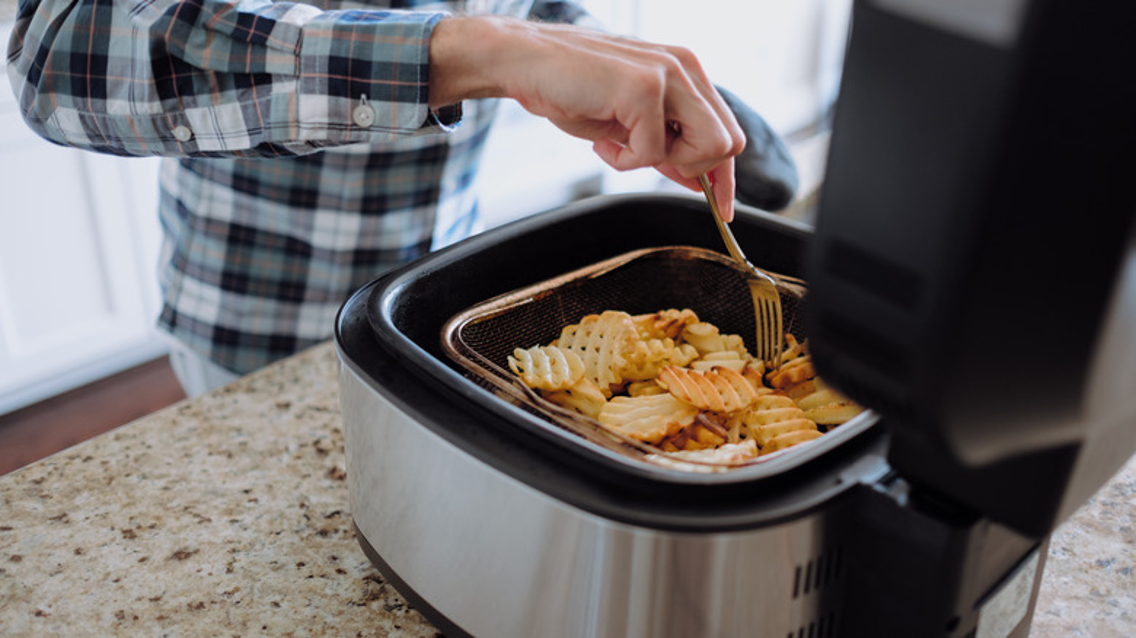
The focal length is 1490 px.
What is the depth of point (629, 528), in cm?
65.1
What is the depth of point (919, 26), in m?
0.549
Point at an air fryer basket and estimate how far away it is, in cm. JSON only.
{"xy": [597, 296], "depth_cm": 90.7}
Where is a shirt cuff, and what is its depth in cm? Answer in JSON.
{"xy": [369, 77], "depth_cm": 83.7}
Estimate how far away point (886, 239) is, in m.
0.572
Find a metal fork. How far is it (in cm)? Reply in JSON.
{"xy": [756, 290], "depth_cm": 87.0}
